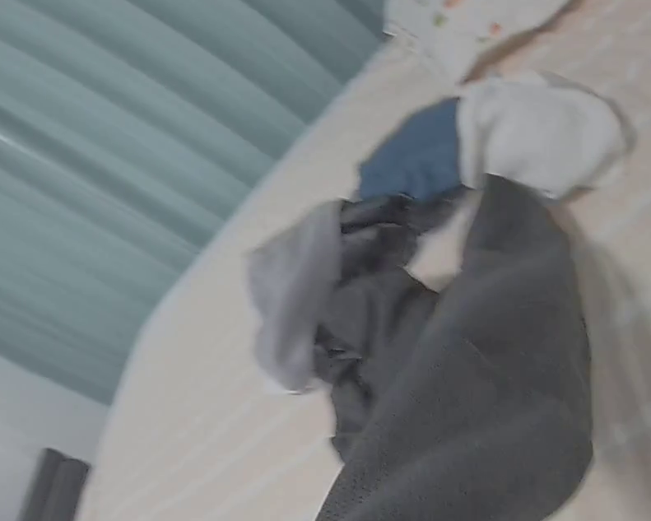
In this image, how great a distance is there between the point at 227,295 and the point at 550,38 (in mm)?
835

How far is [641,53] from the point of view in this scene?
388 mm

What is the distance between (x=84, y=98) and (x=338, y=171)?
1.225m

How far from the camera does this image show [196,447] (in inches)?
27.30

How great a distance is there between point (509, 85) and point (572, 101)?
5.8 cm

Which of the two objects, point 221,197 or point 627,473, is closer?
point 627,473

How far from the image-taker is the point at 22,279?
2007 millimetres

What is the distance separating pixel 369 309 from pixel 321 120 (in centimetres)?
92.8

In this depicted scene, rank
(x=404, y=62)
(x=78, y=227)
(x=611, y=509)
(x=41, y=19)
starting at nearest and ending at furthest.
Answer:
(x=611, y=509), (x=404, y=62), (x=41, y=19), (x=78, y=227)

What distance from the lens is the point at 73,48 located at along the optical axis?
1374mm

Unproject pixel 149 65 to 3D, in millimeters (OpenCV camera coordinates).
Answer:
(-619, -728, 1450)

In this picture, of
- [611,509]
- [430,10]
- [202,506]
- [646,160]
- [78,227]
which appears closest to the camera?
[611,509]

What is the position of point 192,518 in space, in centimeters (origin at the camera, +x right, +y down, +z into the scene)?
(-21.0, 39.9, 56.9)

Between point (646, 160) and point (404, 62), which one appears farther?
point (404, 62)

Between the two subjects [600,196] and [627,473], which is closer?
[627,473]

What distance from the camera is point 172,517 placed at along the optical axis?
0.619 metres

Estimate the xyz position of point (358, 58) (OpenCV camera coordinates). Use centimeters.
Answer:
(12.0, -71.0, 147.7)

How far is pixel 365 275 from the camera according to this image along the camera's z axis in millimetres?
519

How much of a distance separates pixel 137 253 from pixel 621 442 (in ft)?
6.722

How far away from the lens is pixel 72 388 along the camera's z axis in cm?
259.1

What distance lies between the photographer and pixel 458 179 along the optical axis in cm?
46.4

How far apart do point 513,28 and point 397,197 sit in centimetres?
31.9

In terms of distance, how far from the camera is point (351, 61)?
1.482 m
